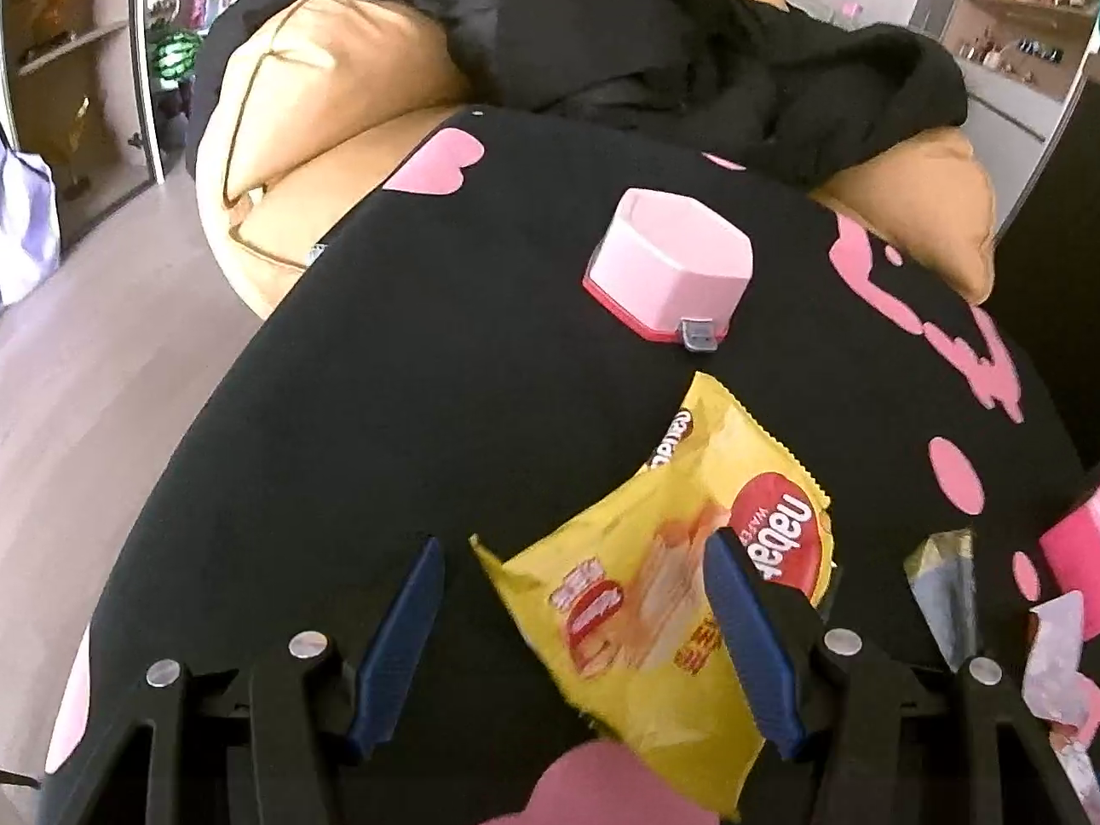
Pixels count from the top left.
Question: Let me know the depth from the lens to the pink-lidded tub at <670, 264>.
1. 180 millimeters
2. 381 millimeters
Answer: 1. 180 millimeters

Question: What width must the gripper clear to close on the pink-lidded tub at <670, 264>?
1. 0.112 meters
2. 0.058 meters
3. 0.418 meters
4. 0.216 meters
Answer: 2. 0.058 meters

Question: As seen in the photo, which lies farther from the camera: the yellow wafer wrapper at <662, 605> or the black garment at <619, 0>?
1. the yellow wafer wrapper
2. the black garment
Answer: 2. the black garment

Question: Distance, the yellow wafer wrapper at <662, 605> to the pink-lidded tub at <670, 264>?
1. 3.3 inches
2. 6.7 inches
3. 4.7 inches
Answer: 3. 4.7 inches

